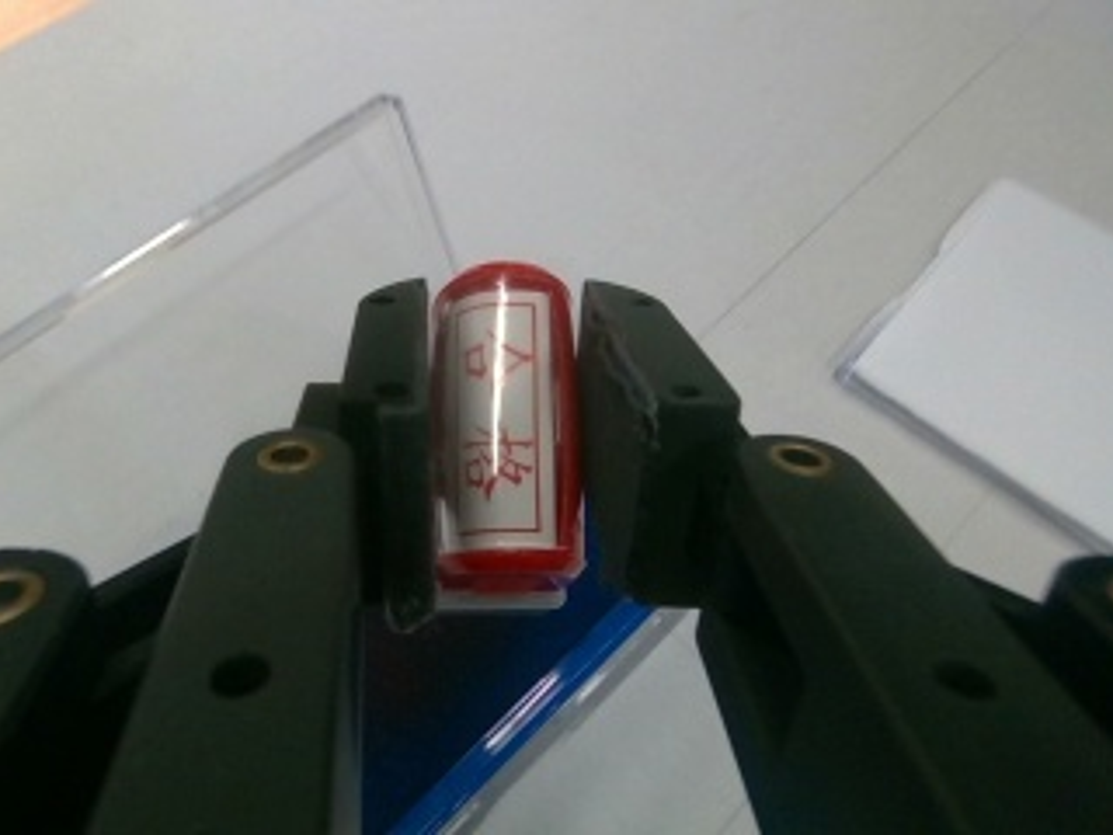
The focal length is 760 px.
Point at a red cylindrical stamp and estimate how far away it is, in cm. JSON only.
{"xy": [506, 401], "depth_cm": 10.4}
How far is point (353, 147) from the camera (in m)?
0.288
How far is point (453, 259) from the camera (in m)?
0.261
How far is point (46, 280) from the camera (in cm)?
26.4
